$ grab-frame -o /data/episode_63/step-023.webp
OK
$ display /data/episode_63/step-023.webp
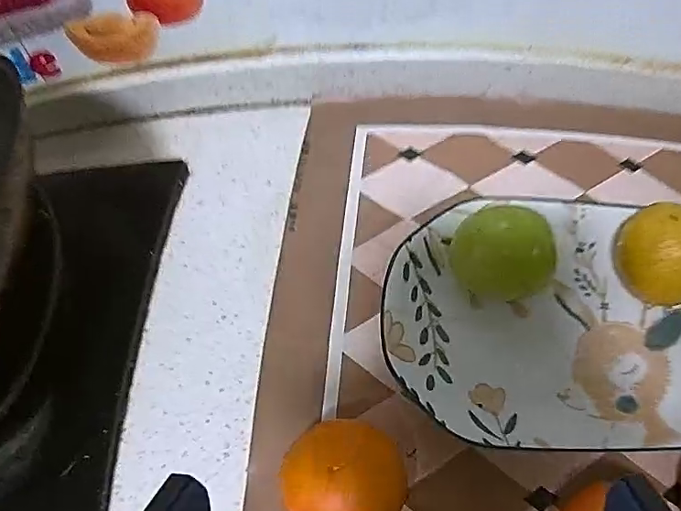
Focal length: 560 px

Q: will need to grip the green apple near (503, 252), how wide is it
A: 2.4 inches
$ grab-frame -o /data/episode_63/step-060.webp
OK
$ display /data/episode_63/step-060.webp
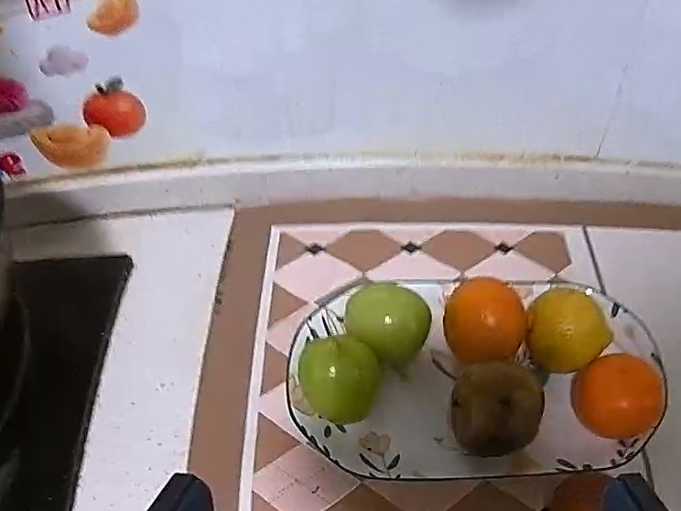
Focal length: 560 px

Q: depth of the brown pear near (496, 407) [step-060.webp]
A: 13.0 inches, roughly.
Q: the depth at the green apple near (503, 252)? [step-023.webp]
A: Approximately 11.8 inches.
